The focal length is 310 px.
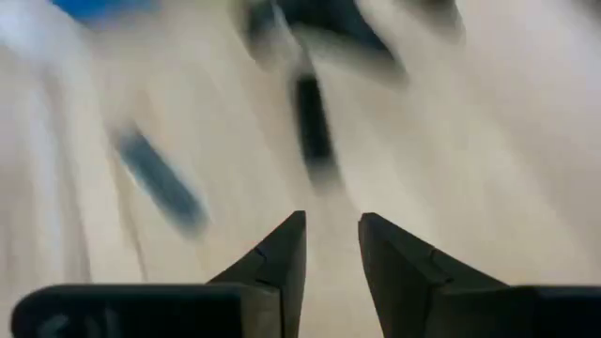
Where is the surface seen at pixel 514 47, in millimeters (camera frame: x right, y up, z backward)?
(185, 109, -266)

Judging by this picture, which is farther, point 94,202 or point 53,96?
point 53,96

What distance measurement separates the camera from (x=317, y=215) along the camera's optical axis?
252 mm

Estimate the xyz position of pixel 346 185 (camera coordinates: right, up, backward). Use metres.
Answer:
(0.036, -0.012, -0.255)

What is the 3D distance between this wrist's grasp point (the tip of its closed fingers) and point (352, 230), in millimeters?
142

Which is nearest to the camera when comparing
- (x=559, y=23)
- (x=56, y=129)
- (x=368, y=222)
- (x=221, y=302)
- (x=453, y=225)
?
(x=221, y=302)

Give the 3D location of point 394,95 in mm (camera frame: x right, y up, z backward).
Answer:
(81, 67, -270)

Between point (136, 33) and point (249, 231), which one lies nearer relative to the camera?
point (249, 231)

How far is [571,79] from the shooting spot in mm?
252

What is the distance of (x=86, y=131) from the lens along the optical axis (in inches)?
11.97

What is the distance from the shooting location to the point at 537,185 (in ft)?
0.771

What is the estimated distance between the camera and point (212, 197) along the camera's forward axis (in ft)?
0.881

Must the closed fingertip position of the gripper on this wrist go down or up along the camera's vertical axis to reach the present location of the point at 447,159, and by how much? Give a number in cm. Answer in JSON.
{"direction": "up", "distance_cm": 2.8}

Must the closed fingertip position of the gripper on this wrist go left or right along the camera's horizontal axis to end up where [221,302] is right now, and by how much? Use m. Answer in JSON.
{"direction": "left", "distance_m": 0.020}

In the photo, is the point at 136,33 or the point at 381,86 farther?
the point at 136,33

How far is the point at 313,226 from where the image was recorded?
9.85 inches

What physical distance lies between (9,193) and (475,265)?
42.4cm

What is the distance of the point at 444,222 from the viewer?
0.237 m

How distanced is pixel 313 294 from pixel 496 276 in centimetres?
13.6

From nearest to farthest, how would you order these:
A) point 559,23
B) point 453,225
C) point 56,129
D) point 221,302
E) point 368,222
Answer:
point 221,302
point 368,222
point 453,225
point 559,23
point 56,129

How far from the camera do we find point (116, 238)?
0.271 meters

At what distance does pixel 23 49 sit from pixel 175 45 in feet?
0.607

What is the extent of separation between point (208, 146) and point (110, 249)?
12.5 cm

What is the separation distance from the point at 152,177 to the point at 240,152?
0.086 meters

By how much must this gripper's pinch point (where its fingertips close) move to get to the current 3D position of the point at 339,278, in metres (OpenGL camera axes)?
(0.018, -0.065, -0.129)

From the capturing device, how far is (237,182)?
26.9 cm

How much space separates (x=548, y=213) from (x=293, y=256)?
0.245 metres
